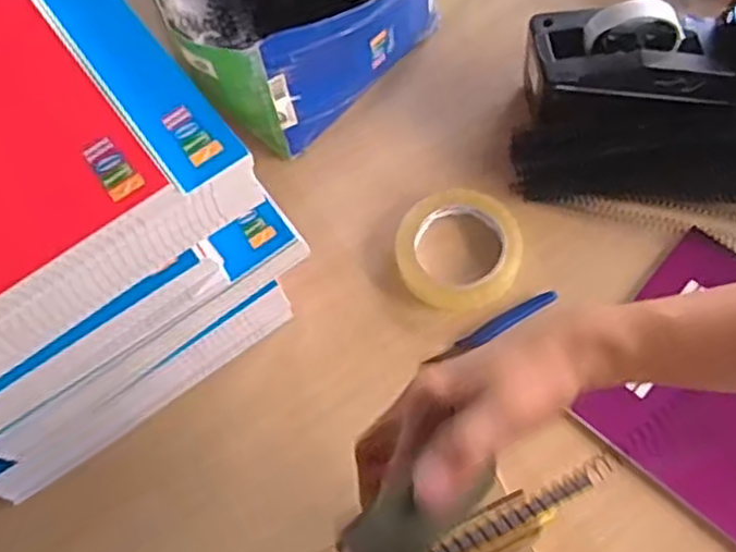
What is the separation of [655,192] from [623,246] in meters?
0.09

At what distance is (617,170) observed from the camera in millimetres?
696

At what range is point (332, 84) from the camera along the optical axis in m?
0.68

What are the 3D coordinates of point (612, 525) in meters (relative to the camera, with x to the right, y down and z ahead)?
(0.182, 0.183, 0.551)

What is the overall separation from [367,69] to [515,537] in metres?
0.42

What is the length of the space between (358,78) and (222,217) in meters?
0.26

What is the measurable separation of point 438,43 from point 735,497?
20.48 inches

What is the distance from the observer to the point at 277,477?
2.016ft

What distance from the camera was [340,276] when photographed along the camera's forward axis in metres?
0.68

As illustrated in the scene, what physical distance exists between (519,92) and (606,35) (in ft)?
0.38

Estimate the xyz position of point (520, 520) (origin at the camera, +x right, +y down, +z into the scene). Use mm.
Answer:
(97, 151, 469)

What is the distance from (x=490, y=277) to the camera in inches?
25.28

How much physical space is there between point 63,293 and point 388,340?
256 millimetres

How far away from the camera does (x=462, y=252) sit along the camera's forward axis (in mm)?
667

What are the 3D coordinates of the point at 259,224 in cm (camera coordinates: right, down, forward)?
(-7.5, -3.8, 56.6)

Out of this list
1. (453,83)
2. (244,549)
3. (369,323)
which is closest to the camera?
(244,549)

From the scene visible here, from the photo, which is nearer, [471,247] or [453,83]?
[471,247]

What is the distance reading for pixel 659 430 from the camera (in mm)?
699

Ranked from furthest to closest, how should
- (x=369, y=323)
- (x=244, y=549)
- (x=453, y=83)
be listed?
(x=453, y=83), (x=369, y=323), (x=244, y=549)

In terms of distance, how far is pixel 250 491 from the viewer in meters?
0.62

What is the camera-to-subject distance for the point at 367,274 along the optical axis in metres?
0.68
